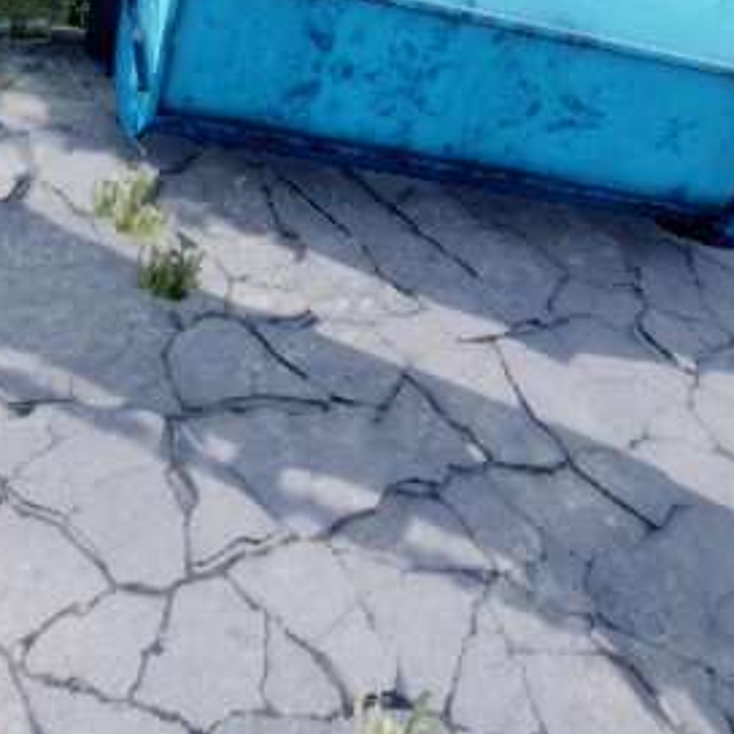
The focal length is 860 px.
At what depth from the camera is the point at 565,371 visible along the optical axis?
21.5 feet

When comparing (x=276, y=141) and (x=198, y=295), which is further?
(x=276, y=141)

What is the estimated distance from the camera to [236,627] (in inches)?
170

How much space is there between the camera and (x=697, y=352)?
24.1 ft

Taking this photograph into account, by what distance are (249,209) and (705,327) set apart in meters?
3.96

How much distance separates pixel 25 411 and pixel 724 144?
19.4 feet

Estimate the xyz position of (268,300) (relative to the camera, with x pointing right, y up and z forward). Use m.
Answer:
(-0.71, 0.50, 6.08)

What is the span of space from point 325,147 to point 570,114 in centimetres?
199

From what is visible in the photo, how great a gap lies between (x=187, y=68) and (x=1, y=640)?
158 inches

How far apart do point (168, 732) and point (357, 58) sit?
4.53 meters

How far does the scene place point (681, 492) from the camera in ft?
19.7

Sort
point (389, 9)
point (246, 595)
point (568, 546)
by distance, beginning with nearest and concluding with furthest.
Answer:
1. point (246, 595)
2. point (568, 546)
3. point (389, 9)

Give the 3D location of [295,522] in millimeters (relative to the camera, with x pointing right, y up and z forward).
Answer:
(-410, -783, 4850)

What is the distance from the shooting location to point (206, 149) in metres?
7.17

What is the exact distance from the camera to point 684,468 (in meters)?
6.24

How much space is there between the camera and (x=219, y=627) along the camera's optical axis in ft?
14.1

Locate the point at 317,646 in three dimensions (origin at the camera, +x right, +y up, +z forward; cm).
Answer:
(-26, -125, 434)

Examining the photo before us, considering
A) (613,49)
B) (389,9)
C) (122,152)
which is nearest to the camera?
(389,9)

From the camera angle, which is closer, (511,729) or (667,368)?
(511,729)

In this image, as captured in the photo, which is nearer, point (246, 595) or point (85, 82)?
point (246, 595)

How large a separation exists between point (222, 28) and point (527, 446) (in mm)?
3536

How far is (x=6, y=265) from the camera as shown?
17.8 feet

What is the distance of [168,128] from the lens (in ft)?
21.5
